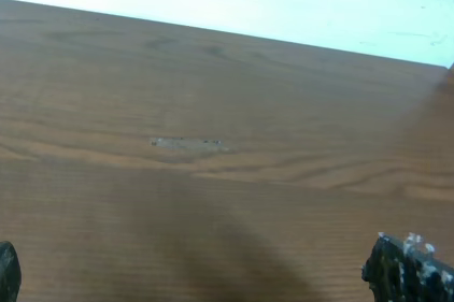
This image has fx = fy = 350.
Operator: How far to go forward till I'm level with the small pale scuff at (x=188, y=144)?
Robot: In the pointing direction, the distance still to close between the jaws and the small pale scuff at (x=188, y=144) is 10.4 inches.
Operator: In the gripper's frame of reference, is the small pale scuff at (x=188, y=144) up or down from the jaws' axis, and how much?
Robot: For the arm to point straight at the small pale scuff at (x=188, y=144), its up/down shift in the gripper's frame is 3.0 inches down.
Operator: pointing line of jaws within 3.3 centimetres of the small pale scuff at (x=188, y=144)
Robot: No.
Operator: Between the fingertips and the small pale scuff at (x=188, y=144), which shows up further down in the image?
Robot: The fingertips are further down in the image.
